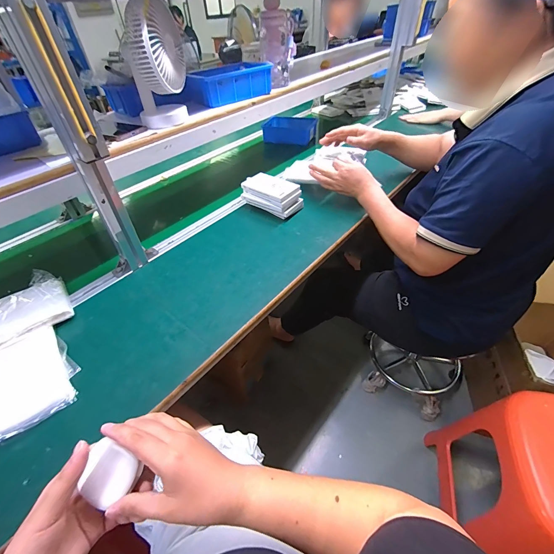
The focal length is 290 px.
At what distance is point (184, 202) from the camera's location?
1.088m

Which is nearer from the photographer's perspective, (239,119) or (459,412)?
(239,119)

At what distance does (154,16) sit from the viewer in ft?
1.573

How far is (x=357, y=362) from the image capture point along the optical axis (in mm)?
1243

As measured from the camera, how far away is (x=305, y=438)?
1.049 m

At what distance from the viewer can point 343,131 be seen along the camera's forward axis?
763 mm

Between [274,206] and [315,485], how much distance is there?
578 mm

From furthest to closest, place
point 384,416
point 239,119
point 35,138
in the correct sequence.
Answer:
point 384,416 > point 239,119 > point 35,138

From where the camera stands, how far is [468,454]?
1.008m

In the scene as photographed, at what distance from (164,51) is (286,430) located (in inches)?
45.41

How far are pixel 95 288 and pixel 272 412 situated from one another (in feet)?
2.641

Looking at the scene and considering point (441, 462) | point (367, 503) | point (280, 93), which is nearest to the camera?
point (367, 503)

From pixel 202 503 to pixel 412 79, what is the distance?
154.3 centimetres

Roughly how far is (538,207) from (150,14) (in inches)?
29.71

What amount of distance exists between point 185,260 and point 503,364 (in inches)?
40.66

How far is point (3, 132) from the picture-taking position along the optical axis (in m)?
0.524

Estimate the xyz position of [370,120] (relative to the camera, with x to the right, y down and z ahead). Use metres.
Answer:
(0.414, -0.702, 1.301)

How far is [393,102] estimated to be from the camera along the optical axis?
1311 millimetres

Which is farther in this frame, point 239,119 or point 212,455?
point 239,119

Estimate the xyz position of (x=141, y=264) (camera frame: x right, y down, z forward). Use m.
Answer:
(-0.307, -0.028, 0.628)

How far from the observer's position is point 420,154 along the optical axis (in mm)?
837

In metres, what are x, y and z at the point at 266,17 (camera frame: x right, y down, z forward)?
(-0.030, -0.649, 0.708)

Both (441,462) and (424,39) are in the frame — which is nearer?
(441,462)
